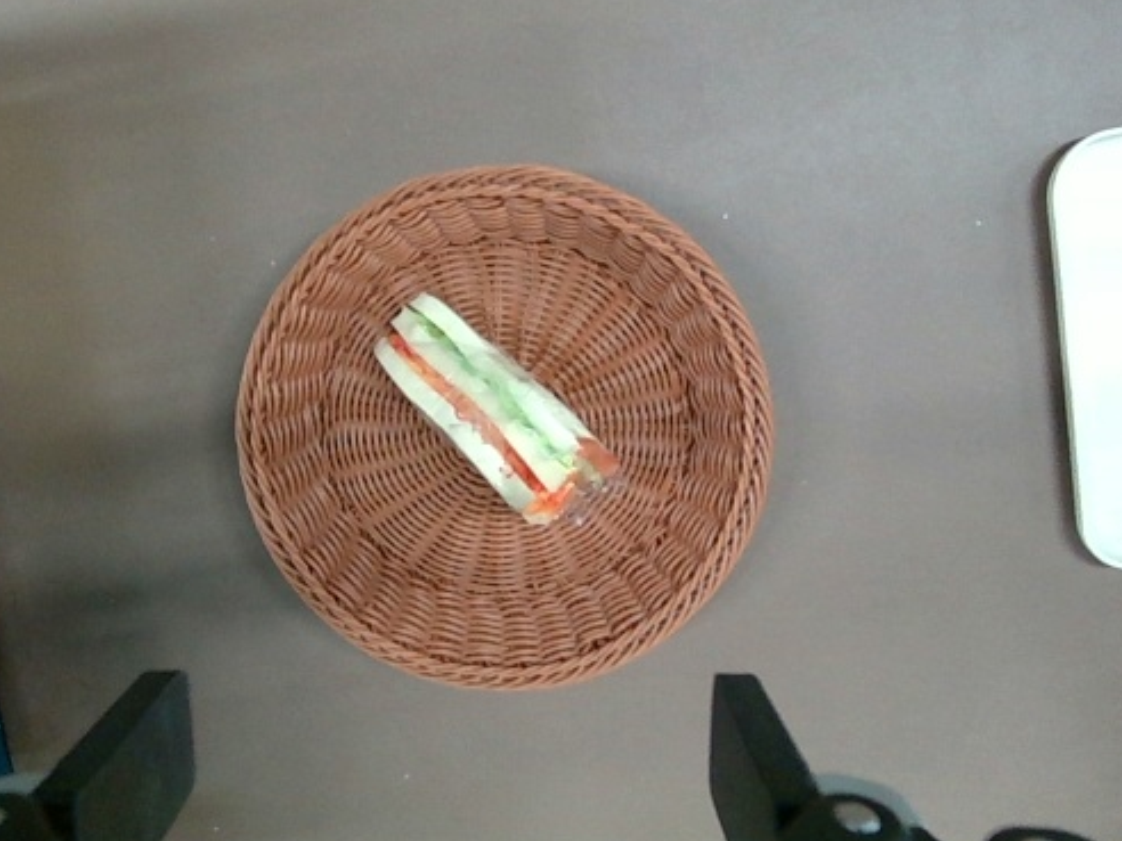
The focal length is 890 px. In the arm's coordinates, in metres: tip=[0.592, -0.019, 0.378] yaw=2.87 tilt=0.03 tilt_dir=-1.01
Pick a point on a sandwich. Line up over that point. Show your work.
Sandwich: pixel (491, 411)
Going straight down, the gripper lands at: (508, 422)
Gap right in the image ≈ -0.009 m
Gap up in the image ≈ 0.004 m
Image right, in the arm's axes = (cos(yaw), sin(yaw)) = (cos(2.87), sin(2.87)) = (-0.963, 0.268)
Image up, in the arm's axes = (-sin(yaw), cos(yaw)) = (-0.268, -0.963)
Move = gap right * image right + gap up * image up = -0.009 * (-0.963, 0.268) + 0.004 * (-0.268, -0.963) = (0.008, -0.006) m
New position = tip + move = (0.592, -0.019) + (0.008, -0.006) = (0.600, -0.025) m
Distance to move = sqrt(0.008^2 + (-0.006)^2) = 0.010 m
Lined up before the move (within 0.02 m)? 0.010 < 0.02, so yes
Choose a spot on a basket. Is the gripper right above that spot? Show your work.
Basket: pixel (313, 529)
Going straight down, the gripper lands at: (508, 422)
Gap right in the image ≈ -0.118 m
Gap up in the image ≈ -0.072 m
Image right, in the arm's axes = (cos(yaw), sin(yaw)) = (cos(2.87), sin(2.87)) = (-0.963, 0.268)
Image up, in the arm's axes = (-sin(yaw), cos(yaw)) = (-0.268, -0.963)
Move = gap right * image right + gap up * image up = -0.118 * (-0.963, 0.268) + (-0.072) * (-0.268, -0.963) = (0.133, 0.038) m
New position = tip + move = (0.592, -0.019) + (0.133, 0.038) = (0.725, 0.019) m
Distance to move = sqrt(0.133^2 + 0.038^2) = 0.138 m
Lined up (within 0.02 m)? 0.138 >= 0.02, so no
